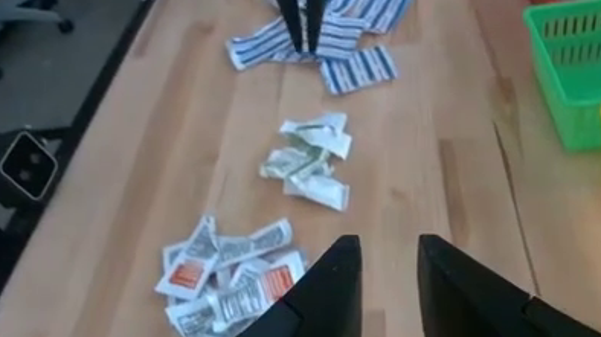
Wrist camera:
Question: camera to the point at <20, 119> longer than camera to the point at <534, 198>? True or false?
Answer: true

Question: the point at <141, 313> vs the point at <145, 182>, which is further away
Reply in plain English.
Answer: Farther: the point at <145, 182>

Question: Is it more than 200 mm from the camera to the point at <138, 287>? True or false?
Answer: true

Question: How far back from the lens is the point at <586, 182>? Reply in plain English.
Answer: Estimated at 312 mm.

